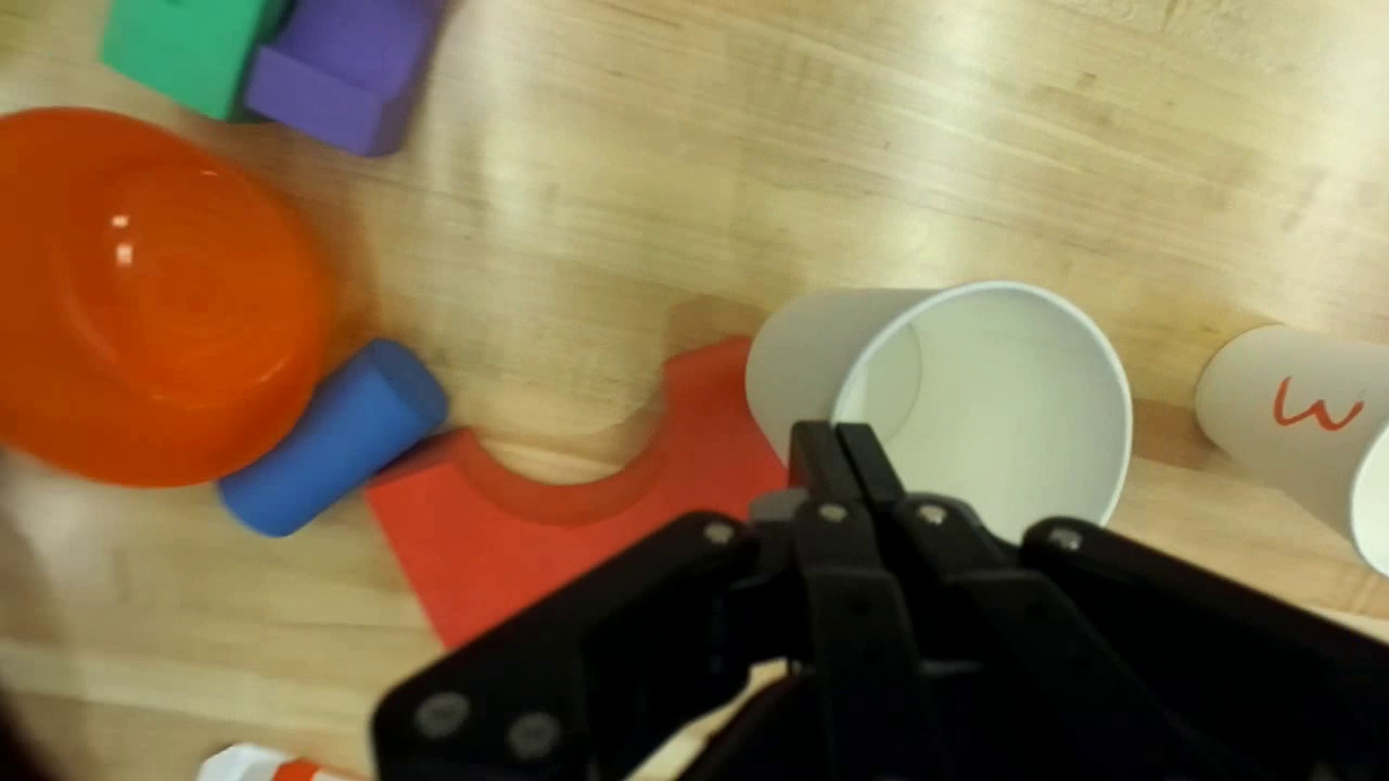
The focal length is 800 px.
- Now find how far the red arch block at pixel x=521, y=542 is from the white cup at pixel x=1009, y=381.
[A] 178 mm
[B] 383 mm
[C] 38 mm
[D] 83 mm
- A
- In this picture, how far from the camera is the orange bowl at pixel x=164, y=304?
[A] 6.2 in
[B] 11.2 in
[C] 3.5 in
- B
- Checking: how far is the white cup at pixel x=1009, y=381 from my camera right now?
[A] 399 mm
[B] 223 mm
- B
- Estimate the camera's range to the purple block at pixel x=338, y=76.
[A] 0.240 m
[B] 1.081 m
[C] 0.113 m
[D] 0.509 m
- A
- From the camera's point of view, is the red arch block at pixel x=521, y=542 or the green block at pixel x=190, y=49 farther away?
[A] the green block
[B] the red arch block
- B
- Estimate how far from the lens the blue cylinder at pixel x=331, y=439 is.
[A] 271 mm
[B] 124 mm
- A
